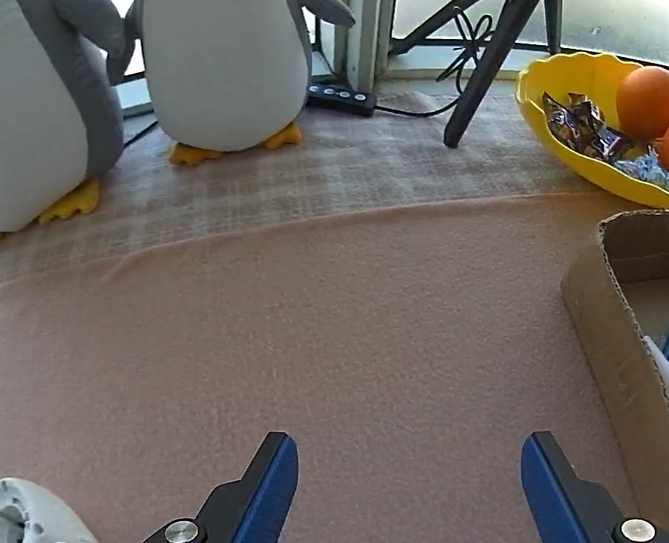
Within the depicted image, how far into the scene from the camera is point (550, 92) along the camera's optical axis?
0.364 meters

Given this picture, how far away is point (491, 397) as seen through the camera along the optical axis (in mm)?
223

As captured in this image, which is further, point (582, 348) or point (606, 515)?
point (582, 348)

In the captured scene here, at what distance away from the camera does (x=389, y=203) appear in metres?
0.313

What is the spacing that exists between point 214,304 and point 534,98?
0.298 meters

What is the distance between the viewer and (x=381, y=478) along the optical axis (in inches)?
7.92

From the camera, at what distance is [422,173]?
1.088ft

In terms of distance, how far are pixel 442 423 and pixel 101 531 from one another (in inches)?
7.32

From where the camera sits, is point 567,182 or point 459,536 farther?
point 567,182

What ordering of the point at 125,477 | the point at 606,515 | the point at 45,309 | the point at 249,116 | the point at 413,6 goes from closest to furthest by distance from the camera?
the point at 606,515
the point at 125,477
the point at 45,309
the point at 249,116
the point at 413,6

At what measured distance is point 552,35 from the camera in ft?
1.239

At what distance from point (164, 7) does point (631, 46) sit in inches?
19.73

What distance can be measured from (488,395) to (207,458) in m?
0.147

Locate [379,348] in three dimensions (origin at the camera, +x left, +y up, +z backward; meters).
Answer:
(-0.024, -0.041, -0.243)

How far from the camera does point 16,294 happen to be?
27.7 centimetres

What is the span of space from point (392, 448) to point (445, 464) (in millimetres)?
27

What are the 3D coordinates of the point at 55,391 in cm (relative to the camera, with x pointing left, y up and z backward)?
(16.9, -6.4, -23.2)

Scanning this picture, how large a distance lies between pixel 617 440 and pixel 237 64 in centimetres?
32.6

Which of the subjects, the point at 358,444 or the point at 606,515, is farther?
the point at 358,444

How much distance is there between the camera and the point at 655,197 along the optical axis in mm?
260

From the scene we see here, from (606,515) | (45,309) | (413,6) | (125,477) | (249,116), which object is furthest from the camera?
(413,6)

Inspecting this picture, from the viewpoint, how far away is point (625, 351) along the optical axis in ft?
0.607

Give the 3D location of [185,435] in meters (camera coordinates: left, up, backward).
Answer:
(0.078, -0.080, -0.217)
